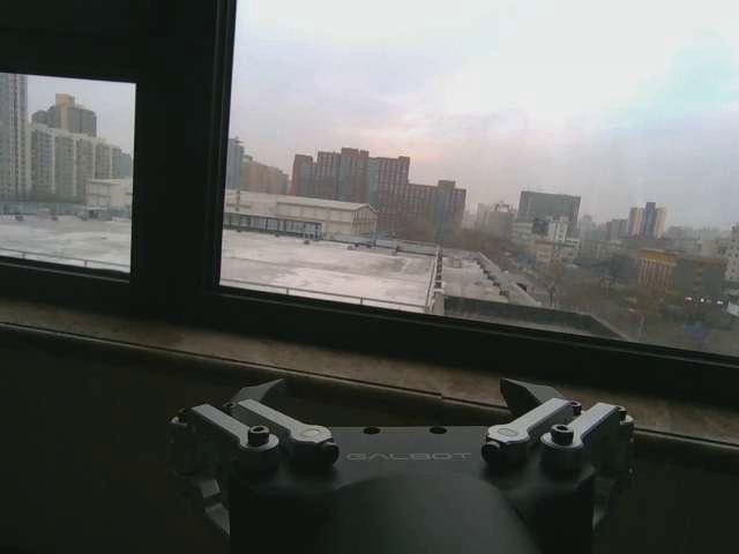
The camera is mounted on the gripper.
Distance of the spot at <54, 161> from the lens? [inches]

24.6 in

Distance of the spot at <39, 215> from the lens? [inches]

25.3 in

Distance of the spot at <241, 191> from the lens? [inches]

22.9 in

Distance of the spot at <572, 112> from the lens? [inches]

20.7 in

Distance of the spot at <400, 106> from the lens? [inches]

21.6 in

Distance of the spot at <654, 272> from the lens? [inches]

20.8 in

